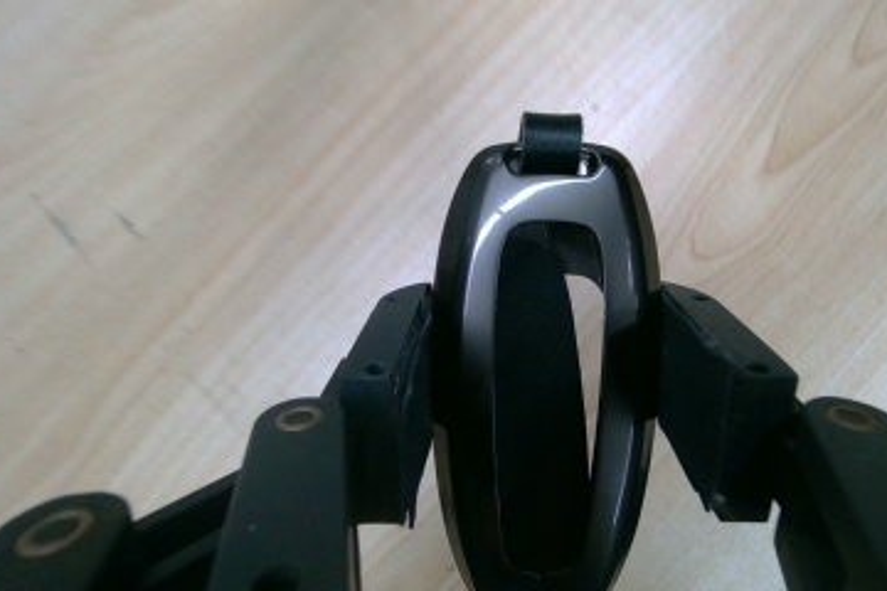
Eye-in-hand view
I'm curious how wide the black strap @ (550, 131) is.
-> 1.0 cm.
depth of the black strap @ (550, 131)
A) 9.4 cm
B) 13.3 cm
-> A
